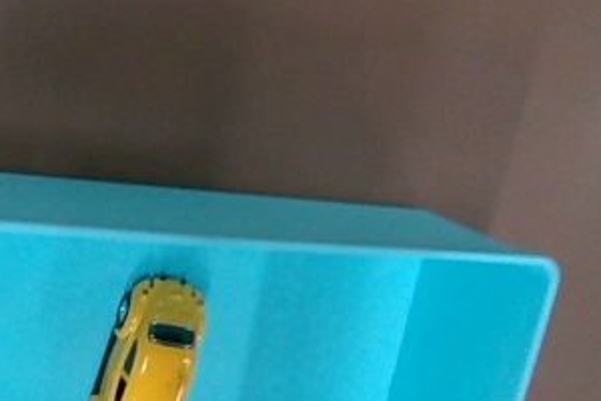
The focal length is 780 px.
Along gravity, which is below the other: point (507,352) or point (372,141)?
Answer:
point (372,141)
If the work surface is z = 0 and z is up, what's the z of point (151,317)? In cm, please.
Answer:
2.9 cm
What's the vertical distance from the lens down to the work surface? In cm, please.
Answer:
38.9 cm
